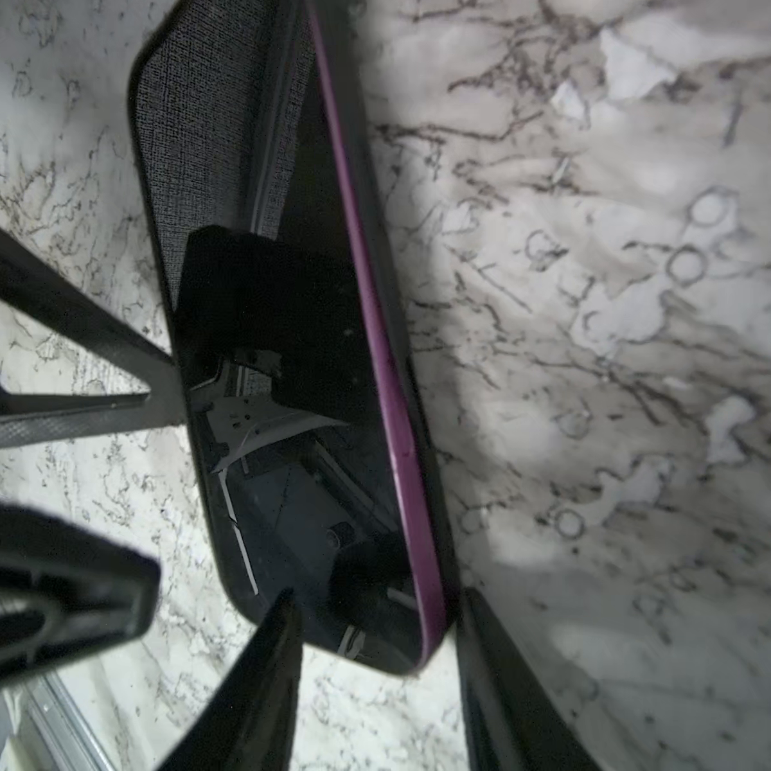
What planar move lines the claw up with the phone case at 403,453, no forward motion in cm? Answer in JSON. Positive means right and down. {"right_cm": 0.6, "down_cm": -3.3}
